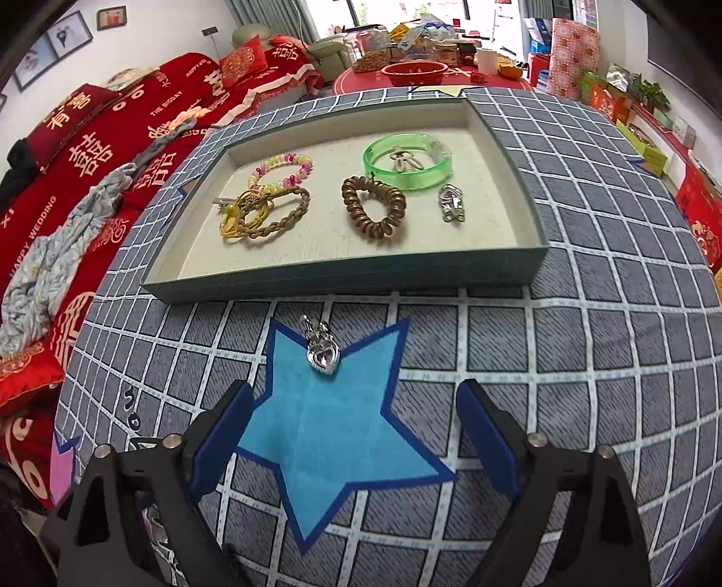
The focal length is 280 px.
How far back from the lens is point 252,284? Roughly is fine. Approx. 17 cm.
I want to know how far point 167,461 is from the camera. Roughly is fine. Approx. 6 cm.
Tell me which of point 384,425 and point 537,138 is more distant from the lens. Point 537,138.
What is the true 3D distance from point 264,354 to point 384,425? Roughly is fine. Approx. 8 cm.
What is the true 3D distance from point 537,138 to point 200,410? Roughly is fine. Approx. 39 cm.
